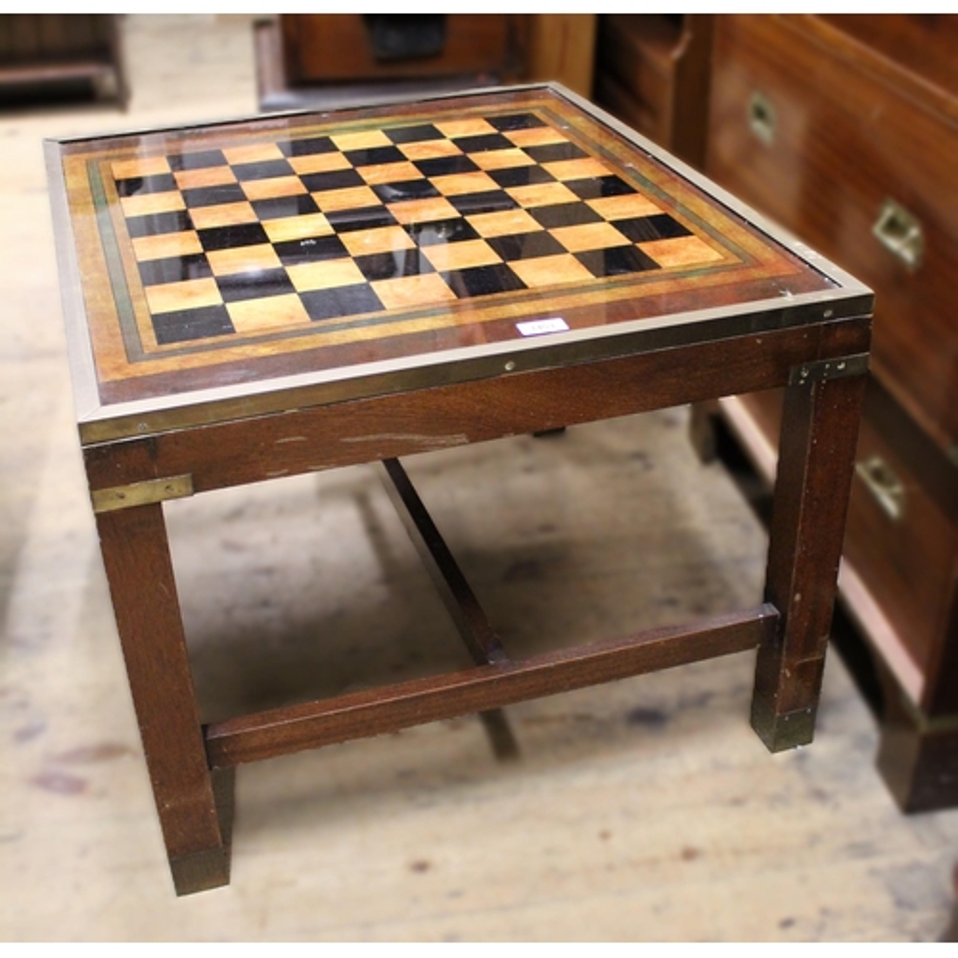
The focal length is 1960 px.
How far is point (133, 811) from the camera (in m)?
2.050
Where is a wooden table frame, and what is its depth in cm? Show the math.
Pixel: (487, 412)
Edges: (125, 648), (855, 412)
Apparent size = √((855 − 125)² + (648 − 412)²) = 767 px
True size ≈ 56.6 cm
Depth = focal length × true size / apparent size = 1960 × 56.6 / 767 = 144.6 cm
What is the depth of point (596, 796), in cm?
208.9
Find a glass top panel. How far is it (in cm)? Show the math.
Pixel: (384, 242)
Edges: (68, 253), (832, 282)
Apparent size = √((832 − 68)² + (282 − 253)²) = 765 px
True size ≈ 59.9 cm
Depth = focal length × true size / apparent size = 1960 × 59.9 / 765 = 153.5 cm
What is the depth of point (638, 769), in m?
2.123
